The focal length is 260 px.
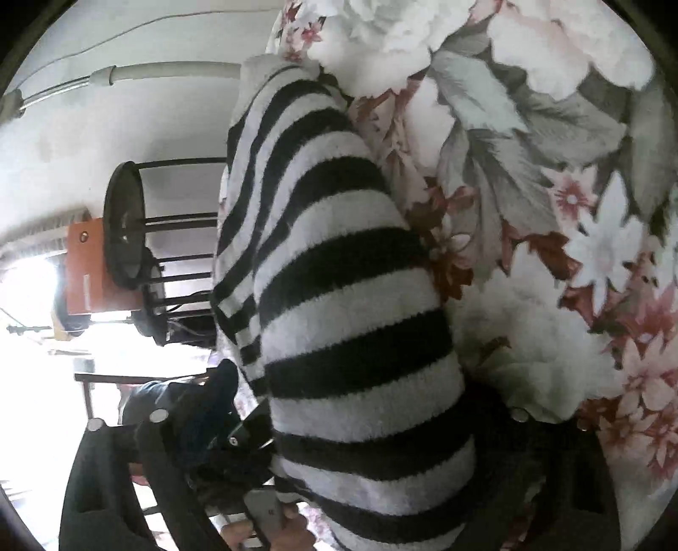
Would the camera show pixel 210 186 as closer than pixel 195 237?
Yes

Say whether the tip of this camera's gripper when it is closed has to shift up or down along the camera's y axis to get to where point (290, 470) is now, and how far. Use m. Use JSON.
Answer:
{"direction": "down", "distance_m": 0.045}

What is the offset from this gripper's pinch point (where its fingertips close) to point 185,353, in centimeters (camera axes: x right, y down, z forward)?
(-95.6, 35.3, 129.0)

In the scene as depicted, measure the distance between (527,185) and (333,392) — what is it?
0.10 m

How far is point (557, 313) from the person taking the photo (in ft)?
0.23

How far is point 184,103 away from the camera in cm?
42.2

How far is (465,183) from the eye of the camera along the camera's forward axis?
0.09 m

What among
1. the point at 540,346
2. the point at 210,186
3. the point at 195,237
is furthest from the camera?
the point at 195,237

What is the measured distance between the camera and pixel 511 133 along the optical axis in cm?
6.5

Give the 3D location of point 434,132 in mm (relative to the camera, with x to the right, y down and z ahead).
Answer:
(42, -68, 94)

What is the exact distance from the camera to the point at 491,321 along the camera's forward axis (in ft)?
0.31

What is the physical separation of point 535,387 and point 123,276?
791mm

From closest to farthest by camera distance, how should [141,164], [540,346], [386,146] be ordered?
1. [540,346]
2. [386,146]
3. [141,164]

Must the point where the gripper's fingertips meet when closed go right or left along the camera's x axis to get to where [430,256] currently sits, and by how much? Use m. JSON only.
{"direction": "right", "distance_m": 0.041}

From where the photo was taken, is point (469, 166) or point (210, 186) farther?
point (210, 186)

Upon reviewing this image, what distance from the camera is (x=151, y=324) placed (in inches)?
30.81

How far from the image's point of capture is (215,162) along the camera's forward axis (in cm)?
62.0

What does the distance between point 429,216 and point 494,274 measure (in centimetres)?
3.9

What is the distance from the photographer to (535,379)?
0.264ft

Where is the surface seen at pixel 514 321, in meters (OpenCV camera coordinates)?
(0.069, 0.012, 0.086)

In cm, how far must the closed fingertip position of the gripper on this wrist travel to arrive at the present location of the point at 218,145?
69.7

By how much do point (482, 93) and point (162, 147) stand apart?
747 mm

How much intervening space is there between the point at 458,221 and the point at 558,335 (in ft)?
0.20

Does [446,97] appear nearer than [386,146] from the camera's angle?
Yes

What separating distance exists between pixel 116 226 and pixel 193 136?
299 mm

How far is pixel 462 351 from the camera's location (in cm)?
10.9

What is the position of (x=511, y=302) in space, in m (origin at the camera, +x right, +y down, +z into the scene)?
(0.067, 0.005, 0.086)
